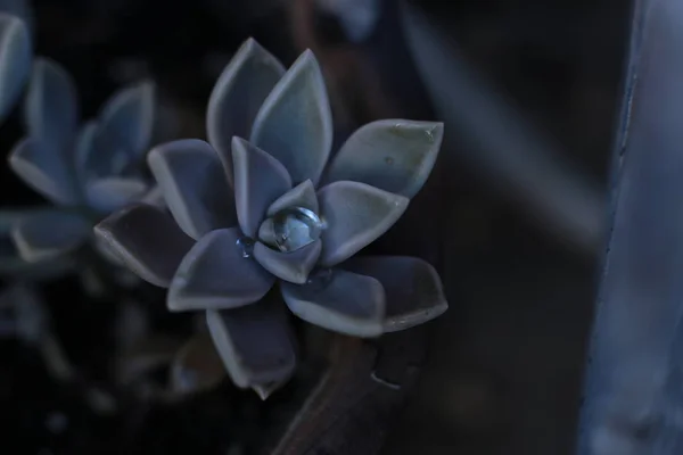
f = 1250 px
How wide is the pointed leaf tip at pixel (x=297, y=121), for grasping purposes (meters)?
0.017 meters
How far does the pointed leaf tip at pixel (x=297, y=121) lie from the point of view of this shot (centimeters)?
28.1 centimeters
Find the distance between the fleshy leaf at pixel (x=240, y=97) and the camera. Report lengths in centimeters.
28.4 centimeters
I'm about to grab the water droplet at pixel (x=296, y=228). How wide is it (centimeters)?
1.1 centimeters
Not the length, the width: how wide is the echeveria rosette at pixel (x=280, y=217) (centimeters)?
7.1 centimeters
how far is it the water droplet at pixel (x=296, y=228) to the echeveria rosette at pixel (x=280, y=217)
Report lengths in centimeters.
0.5 centimeters
